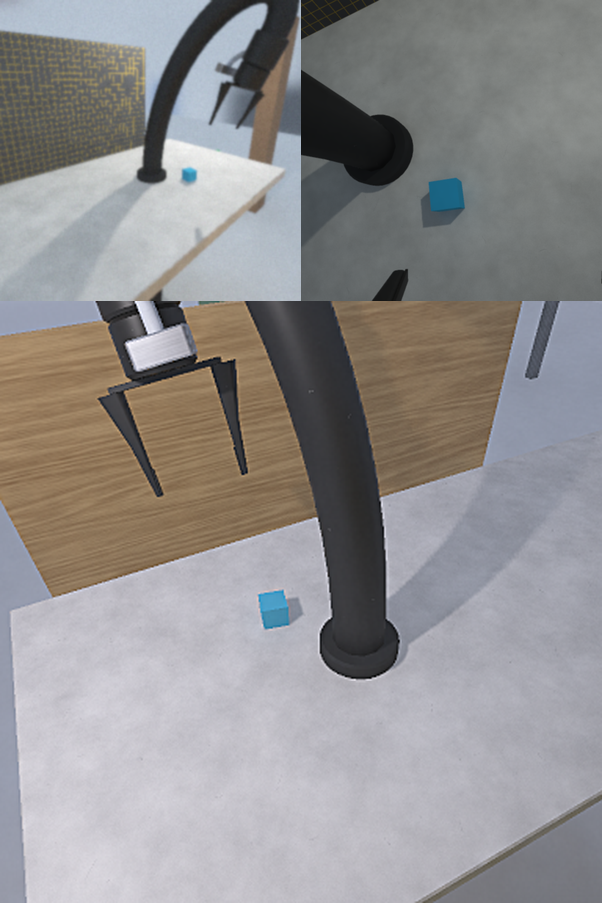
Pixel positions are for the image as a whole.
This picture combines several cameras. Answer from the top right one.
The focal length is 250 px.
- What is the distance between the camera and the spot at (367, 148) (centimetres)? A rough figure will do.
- Close to 25 cm.
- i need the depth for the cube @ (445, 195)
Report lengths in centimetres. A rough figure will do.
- 27 cm or so.
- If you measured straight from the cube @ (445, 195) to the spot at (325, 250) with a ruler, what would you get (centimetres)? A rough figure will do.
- About 18 cm, straight-line.
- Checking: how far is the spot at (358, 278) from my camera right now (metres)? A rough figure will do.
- It's about 0.29 m away.
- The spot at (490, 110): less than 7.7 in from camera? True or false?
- false
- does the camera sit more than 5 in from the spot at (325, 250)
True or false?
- true
